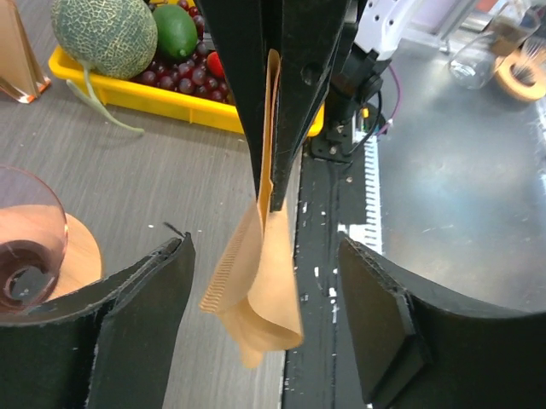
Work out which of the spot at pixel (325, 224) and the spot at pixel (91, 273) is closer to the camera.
the spot at pixel (91, 273)
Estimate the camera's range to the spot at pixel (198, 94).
46.7cm
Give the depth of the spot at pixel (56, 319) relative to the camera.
6.4cm
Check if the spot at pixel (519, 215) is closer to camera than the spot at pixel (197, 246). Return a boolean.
false
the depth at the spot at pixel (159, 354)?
11.0cm
